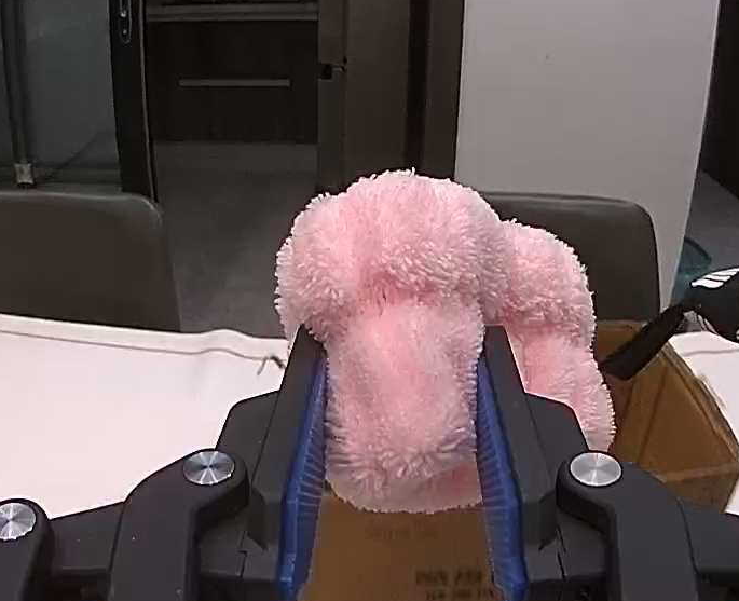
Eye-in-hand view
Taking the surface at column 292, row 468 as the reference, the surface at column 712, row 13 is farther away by 1.1 metres.
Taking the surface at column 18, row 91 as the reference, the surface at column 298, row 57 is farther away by 1.7 metres.
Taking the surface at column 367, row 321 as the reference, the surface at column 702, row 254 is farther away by 1.8 metres.
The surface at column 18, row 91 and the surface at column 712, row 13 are 1.7 metres apart.
